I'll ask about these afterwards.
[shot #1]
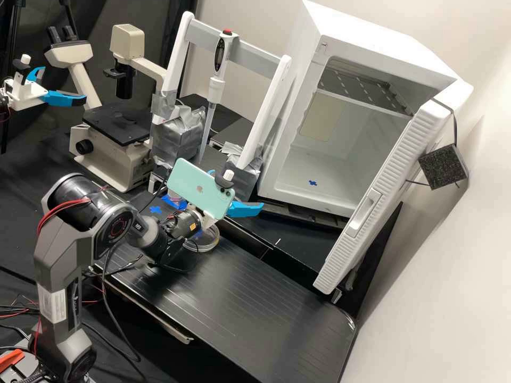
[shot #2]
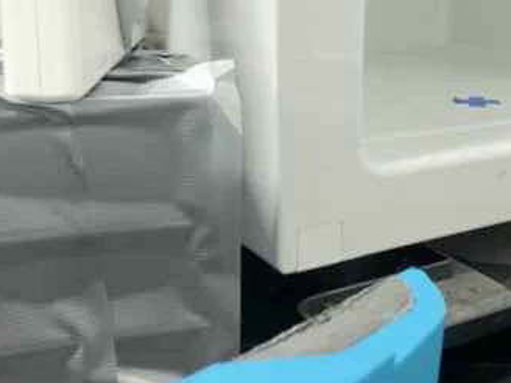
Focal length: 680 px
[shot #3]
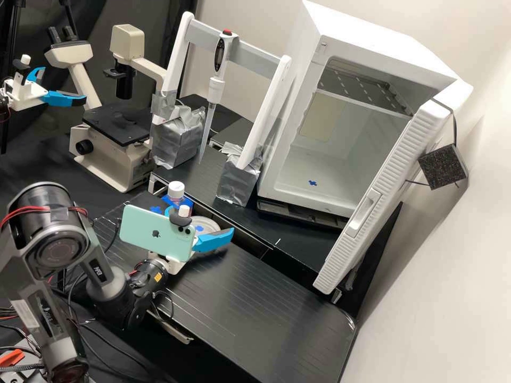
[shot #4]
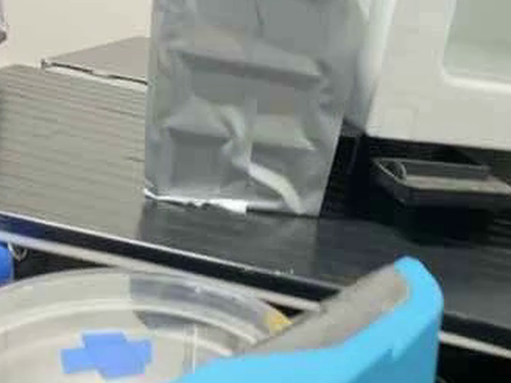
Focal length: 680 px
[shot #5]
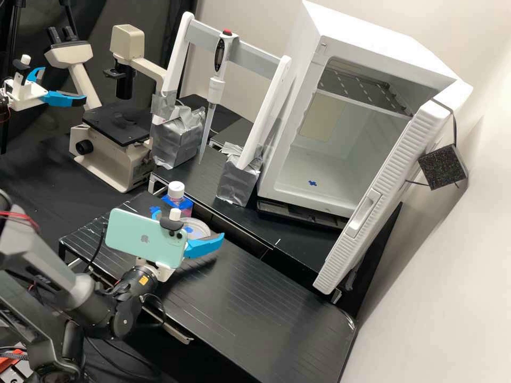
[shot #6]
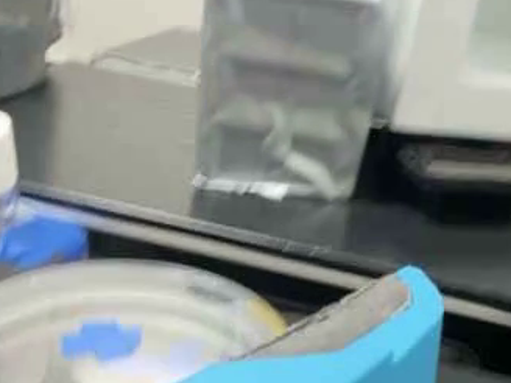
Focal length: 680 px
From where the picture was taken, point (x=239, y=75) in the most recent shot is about 35 cm away.
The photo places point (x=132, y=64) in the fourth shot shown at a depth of 65 cm.
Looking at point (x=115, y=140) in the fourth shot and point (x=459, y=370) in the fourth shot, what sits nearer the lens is point (x=459, y=370) in the fourth shot.
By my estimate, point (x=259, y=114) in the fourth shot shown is 32 cm from the camera.
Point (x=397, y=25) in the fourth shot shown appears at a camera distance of 32 cm.
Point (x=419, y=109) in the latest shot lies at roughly 37 cm from the camera.
